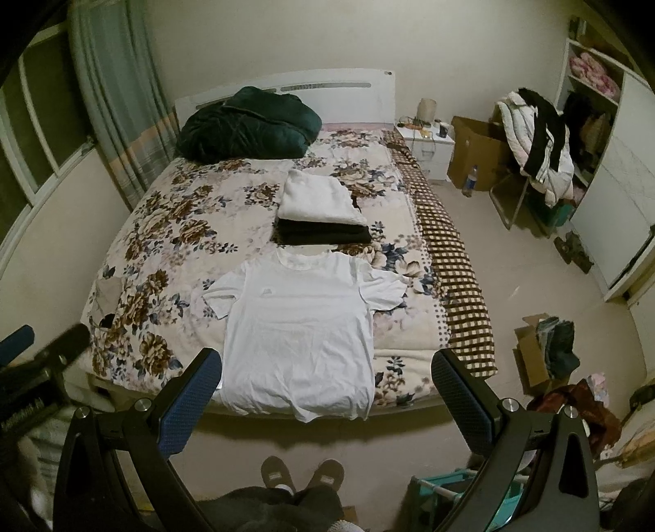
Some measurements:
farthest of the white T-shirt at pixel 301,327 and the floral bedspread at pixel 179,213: floral bedspread
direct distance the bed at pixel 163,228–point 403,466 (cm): 153.6
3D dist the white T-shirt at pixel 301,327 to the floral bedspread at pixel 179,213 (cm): 86.6
